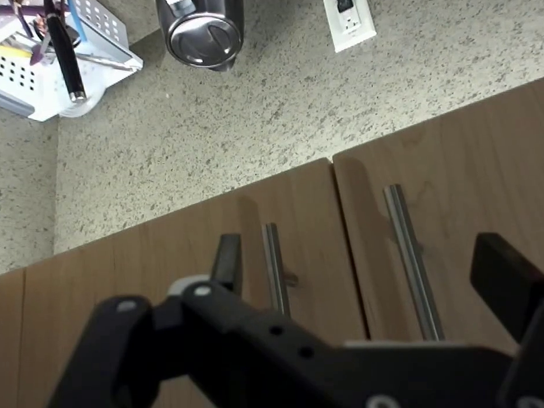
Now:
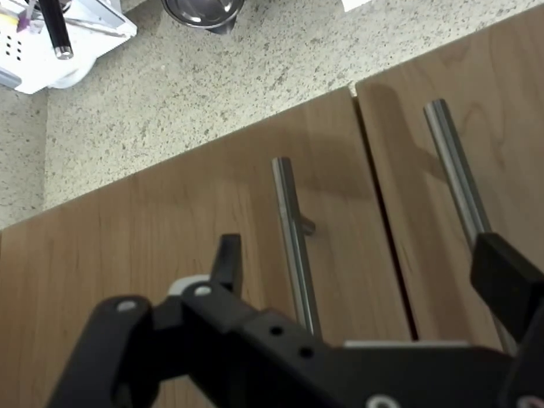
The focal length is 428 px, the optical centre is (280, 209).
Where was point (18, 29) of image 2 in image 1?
[32, 62]
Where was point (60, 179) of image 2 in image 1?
[71, 202]
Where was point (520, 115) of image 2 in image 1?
[463, 195]
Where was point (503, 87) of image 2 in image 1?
[450, 170]
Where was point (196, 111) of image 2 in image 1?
[199, 141]
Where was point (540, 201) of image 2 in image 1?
hidden
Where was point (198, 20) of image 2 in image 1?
[200, 61]
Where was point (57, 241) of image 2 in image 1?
[76, 279]
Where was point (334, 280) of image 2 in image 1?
[313, 326]
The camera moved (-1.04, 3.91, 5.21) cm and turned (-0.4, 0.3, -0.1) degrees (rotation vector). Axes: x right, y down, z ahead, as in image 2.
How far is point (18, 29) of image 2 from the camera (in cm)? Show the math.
In image 1: (32, 62)
Lens distortion: small
With the camera's turn undone = (32, 62) rotated by (0.4, -0.3, 0.1) degrees = (29, 58)
Parallax in y = 58 - 29 = 29 px
Pixels from centre = 58 - 209 = -151 px
Depth = (focal length * move down - pixels from centre * move ahead) / parallax = (428 * 3.91 - (-151) * 5.21) / 29 = (1673.48 - (-786.71)) / 29 = 2460.19 / 29 = 84.8 cm
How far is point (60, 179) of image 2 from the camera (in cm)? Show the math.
In image 1: (71, 202)
Lens distortion: small
With the camera's turn undone = (71, 202) rotated by (0.4, -0.3, 0.1) degrees = (68, 199)
Parallax in y = 199 - 179 = 20 px
Pixels from centre = 199 - 209 = -10 px
Depth = (focal length * move down - pixels from centre * move ahead) / parallax = (428 * 3.91 - (-10) * 5.21) / 20 = (1673.48 - (-52.1)) / 20 = 1725.58 / 20 = 86.3 cm
